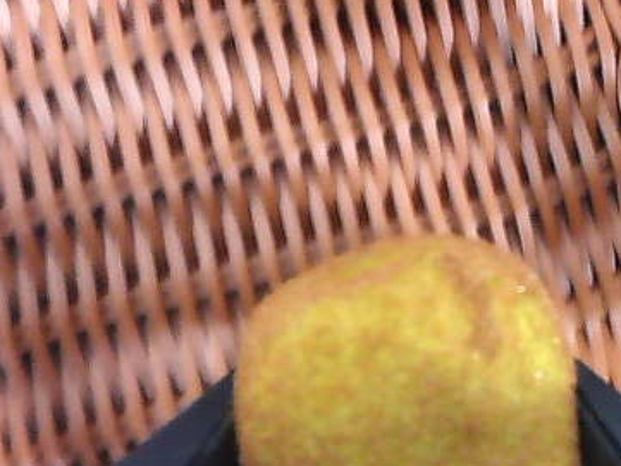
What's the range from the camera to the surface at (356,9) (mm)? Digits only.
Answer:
142
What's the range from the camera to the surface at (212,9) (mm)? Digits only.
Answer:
145
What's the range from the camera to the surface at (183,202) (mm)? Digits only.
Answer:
146
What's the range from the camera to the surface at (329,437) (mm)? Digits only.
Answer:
93
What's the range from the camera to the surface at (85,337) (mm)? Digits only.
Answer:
150
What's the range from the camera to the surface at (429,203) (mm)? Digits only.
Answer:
144
